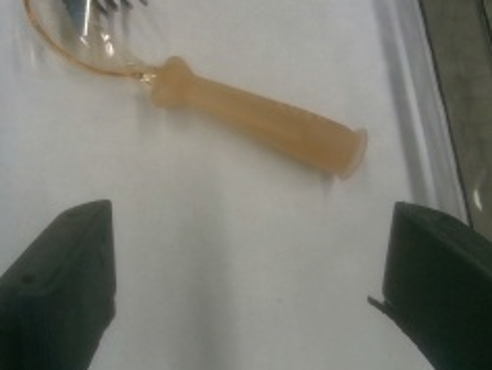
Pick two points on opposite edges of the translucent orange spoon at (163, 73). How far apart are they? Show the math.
Actual span: about 13.7 cm
Endpoints: (28, 11), (360, 163)
Span in the image = sqrt((360 - 28)^2 + (163 - 11)^2) = 365 px
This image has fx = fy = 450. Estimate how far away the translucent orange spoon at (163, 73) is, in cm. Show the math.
Distance from the camera = focal length * actual span / span in the image = 450 * 13.7 / 365 = 16.9 cm
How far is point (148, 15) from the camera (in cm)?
17.5
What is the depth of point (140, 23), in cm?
17.4
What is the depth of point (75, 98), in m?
0.16
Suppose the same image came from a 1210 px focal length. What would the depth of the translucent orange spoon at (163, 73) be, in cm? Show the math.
Distance from the camera = focal length * actual span / span in the image = 1210 * 13.7 / 365 = 45.4 cm
